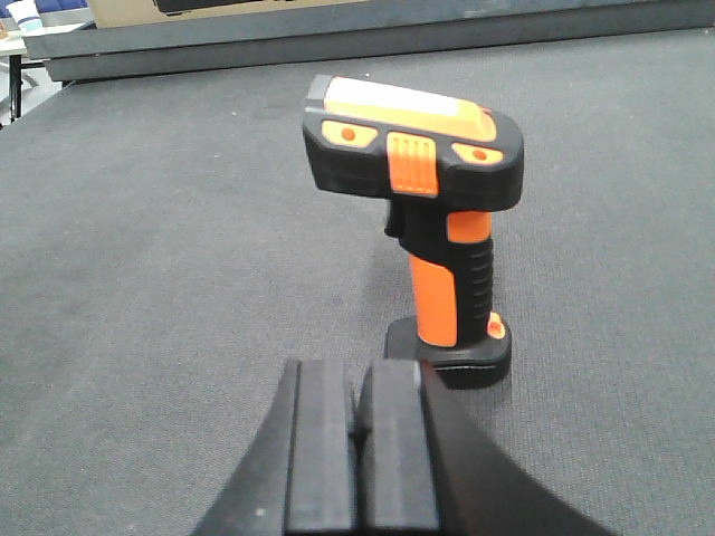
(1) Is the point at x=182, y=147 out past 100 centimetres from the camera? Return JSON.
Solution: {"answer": false}
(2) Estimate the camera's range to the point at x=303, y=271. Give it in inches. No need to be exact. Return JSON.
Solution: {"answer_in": 18}
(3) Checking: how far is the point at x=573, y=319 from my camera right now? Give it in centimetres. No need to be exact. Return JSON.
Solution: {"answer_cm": 37}
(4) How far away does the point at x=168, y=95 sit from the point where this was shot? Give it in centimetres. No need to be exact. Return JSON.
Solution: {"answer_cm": 83}
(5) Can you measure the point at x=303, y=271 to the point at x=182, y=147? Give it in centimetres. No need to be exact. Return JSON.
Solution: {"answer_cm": 32}
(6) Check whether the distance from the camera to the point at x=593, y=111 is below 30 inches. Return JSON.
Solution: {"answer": true}
